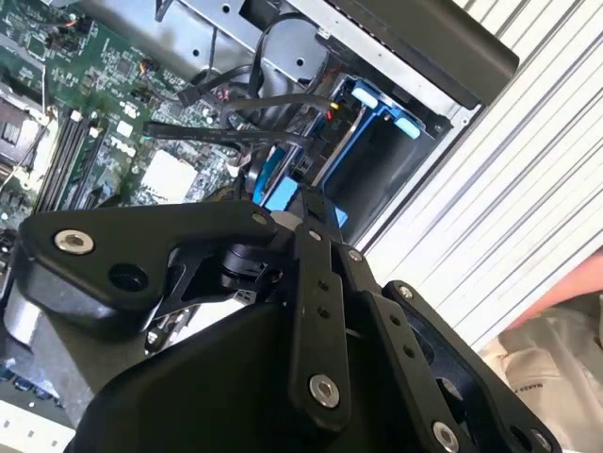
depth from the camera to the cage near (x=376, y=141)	349 mm
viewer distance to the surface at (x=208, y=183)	389 mm
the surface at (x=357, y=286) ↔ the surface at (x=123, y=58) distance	343 mm
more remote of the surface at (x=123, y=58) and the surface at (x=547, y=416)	The surface at (x=547, y=416)
